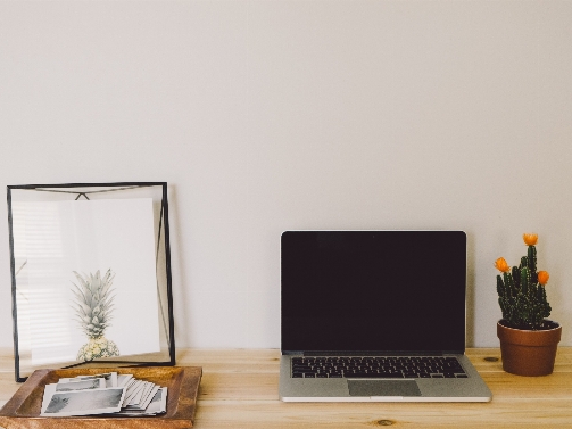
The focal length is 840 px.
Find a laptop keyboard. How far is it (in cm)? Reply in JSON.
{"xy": [376, 368], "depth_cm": 138.7}
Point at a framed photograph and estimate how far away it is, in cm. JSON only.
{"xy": [90, 275], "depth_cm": 144.9}
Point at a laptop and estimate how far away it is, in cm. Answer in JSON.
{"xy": [374, 318], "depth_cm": 144.7}
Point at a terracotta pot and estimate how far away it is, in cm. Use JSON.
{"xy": [528, 349], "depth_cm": 137.7}
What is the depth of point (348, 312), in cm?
144.6
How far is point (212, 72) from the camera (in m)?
1.464
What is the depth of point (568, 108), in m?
1.471
